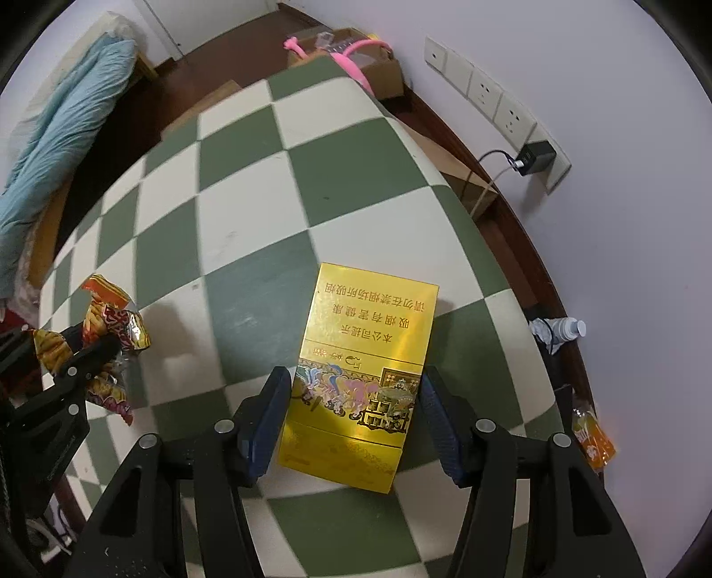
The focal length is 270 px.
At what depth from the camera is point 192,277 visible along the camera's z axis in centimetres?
17.2

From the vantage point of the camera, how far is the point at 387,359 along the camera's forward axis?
105mm

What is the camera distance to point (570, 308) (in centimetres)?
44.6

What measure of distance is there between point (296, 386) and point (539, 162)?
1.505ft

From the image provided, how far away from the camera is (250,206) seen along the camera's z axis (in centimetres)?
17.7

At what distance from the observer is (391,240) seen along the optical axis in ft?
0.516

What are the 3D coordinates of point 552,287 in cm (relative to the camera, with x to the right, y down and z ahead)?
(42.2, -3.2, 47.8)

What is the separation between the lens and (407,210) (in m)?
0.160

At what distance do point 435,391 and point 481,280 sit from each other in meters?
0.083

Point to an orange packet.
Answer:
(592, 436)

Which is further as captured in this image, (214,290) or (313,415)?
(214,290)

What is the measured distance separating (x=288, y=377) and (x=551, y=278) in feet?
1.928

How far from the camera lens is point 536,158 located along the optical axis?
1.009ft

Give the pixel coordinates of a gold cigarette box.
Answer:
[361,369]

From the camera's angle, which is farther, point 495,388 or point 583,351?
point 583,351

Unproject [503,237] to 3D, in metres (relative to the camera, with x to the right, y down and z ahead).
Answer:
(0.360, -0.158, 0.585)

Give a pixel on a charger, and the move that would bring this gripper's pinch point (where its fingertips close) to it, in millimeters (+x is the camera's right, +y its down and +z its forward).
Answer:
[534, 156], offset (271, -258, 178)

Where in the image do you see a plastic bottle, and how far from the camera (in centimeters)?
(565, 331), 40.6 centimeters

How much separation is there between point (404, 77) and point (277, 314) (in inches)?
33.02

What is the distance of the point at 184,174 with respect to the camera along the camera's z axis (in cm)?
19.7

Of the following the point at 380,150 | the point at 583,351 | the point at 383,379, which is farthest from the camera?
the point at 583,351

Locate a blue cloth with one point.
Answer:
(67,129)
